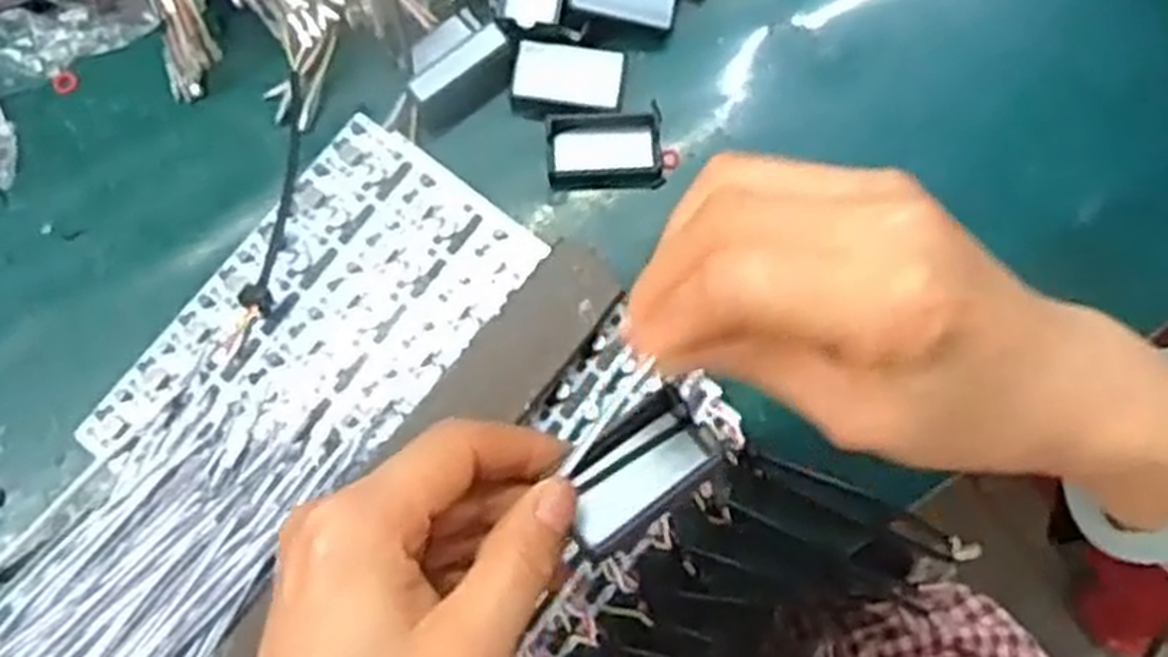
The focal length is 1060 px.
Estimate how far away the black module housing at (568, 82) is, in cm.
49.7
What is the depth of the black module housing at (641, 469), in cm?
32.9
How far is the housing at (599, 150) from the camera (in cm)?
49.4
